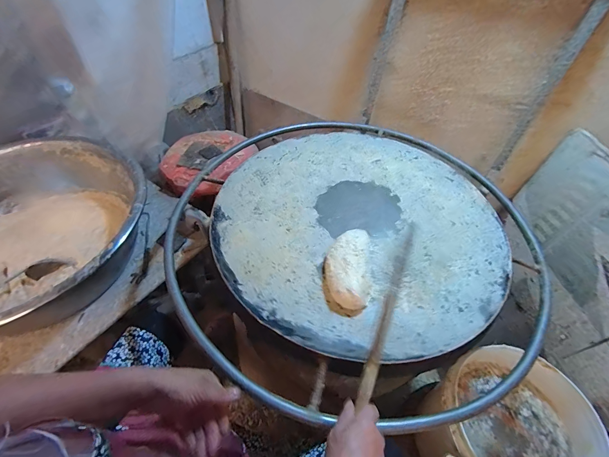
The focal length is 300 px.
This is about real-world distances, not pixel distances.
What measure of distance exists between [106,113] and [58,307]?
2.206 ft

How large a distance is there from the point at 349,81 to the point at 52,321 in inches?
44.23

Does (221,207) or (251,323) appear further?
(251,323)

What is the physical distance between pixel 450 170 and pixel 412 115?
0.965 feet

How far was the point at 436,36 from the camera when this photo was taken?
0.84 m

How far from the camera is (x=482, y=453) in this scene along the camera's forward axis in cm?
62.2

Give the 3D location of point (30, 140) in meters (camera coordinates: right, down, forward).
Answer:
(-0.810, -0.259, 0.895)

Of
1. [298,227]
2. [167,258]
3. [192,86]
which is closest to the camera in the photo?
[167,258]

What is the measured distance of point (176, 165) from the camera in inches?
39.86

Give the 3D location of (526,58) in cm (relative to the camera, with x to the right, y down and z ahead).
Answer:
(55.1, -42.3, 75.4)

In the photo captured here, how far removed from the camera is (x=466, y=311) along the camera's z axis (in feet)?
1.78

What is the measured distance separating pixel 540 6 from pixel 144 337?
1.15m

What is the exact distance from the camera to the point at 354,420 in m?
0.38

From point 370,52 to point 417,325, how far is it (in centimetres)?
87.0

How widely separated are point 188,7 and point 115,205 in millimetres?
745

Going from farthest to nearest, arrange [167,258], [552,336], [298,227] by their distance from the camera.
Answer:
[552,336] → [298,227] → [167,258]

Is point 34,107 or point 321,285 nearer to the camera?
point 321,285

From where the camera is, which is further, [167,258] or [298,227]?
[298,227]

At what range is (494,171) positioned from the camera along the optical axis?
86.5cm

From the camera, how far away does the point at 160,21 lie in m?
1.03

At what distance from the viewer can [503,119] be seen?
85.8cm

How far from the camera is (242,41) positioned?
4.030 feet

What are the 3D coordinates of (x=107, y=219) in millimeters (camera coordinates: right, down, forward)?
(-585, -26, 899)
